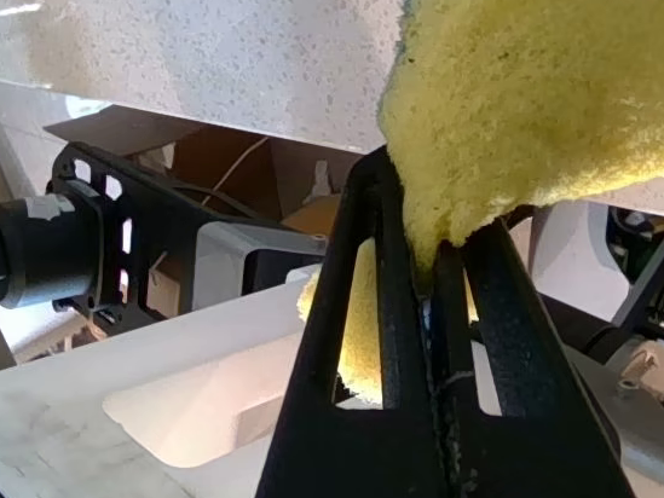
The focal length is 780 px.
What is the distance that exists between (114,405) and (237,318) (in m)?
0.096

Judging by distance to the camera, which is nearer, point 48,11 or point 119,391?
point 119,391

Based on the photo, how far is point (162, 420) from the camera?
33.7cm

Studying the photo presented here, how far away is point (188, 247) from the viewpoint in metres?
0.579

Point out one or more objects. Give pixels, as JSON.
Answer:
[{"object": "sponge", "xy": [602, 15]}]

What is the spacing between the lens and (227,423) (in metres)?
0.375

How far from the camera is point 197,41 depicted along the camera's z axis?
1.421ft

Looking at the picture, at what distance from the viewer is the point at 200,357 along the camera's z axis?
373mm

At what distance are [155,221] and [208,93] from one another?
0.603ft

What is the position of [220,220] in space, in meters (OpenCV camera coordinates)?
(-0.079, -0.021, 0.557)

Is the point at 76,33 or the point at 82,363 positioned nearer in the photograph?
the point at 82,363

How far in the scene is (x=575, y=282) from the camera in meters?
1.180

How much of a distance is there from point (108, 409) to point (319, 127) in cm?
16.6

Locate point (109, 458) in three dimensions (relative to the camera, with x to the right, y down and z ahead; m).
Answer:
(-0.083, 0.078, 0.297)

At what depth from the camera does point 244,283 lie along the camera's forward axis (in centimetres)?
53.7

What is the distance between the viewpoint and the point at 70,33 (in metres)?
0.538

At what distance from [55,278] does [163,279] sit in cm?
9.0
